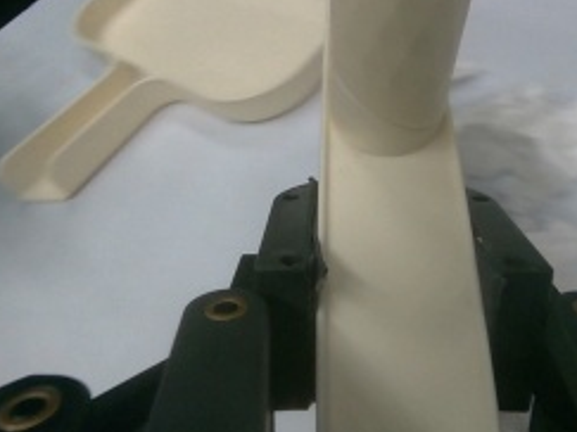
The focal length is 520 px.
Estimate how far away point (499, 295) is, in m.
0.08
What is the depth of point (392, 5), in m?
0.07
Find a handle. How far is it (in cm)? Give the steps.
Position in the image: (48, 167)
Opposite edges: (17, 193), (152, 81)
Span in pixels = √((152 - 17)² + (193 - 81)²) = 175 px
Real span ≈ 8.3 cm
Depth = focal length · real span / span in pixels = 520 · 8.3 / 175 = 24.7 cm
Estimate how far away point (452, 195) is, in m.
0.09
